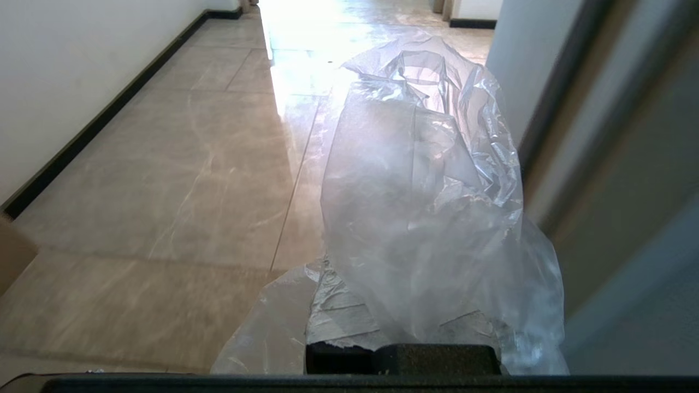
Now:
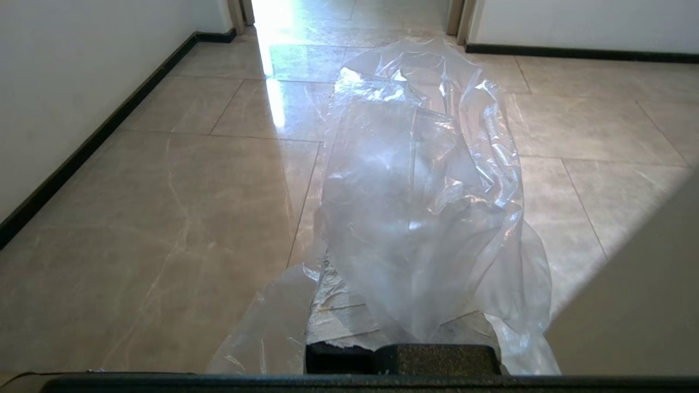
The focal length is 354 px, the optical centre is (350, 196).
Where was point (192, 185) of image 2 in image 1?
[212, 128]
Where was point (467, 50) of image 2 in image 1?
[451, 25]
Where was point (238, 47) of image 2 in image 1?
[244, 23]
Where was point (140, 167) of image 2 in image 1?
[166, 115]
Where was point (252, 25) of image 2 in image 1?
[256, 5]
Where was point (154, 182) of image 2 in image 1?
[180, 126]
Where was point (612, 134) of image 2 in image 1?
hidden
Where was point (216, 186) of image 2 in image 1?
[233, 128]
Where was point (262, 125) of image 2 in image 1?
[270, 84]
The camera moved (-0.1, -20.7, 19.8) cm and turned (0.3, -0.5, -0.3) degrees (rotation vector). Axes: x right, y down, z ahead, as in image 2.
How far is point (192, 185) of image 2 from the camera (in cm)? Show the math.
Same point in image 1: (212, 128)
Lens distortion: small
Corrected for the turn = (212, 128) rotated by (-0.3, 0.5, 0.3) degrees = (216, 129)
Disparity in y = 129 − 185 = -56 px
Pixels from centre = 129 − 196 = -67 px
Depth = (focal length × move down − pixels from centre × move ahead) / disparity = (354 × (-20.7) − (-67) × 19.8) / (-56) = (-7327.8 − (-1326.6)) / (-56) = -6001.2 / (-56) = 107.2 cm
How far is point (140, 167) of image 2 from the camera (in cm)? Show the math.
Same point in image 1: (166, 115)
Lens distortion: small
Corrected for the turn = (166, 115) rotated by (-0.3, 0.5, 0.3) degrees = (171, 116)
Disparity in y = 116 − 167 = -51 px
Pixels from centre = 116 − 196 = -80 px
Depth = (focal length × move down − pixels from centre × move ahead) / disparity = (354 × (-20.7) − (-80) × 19.8) / (-51) = (-7327.8 − (-1584)) / (-51) = -5743.8 / (-51) = 112.6 cm
